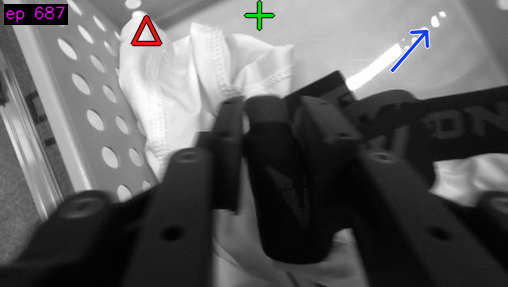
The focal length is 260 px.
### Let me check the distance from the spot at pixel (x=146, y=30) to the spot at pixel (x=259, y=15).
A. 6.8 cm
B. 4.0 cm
A

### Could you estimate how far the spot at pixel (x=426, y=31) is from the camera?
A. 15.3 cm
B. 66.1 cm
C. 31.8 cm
A

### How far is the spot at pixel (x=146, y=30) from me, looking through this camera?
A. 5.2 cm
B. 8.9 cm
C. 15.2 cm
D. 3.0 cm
C

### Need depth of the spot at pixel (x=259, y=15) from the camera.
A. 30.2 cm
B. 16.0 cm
B

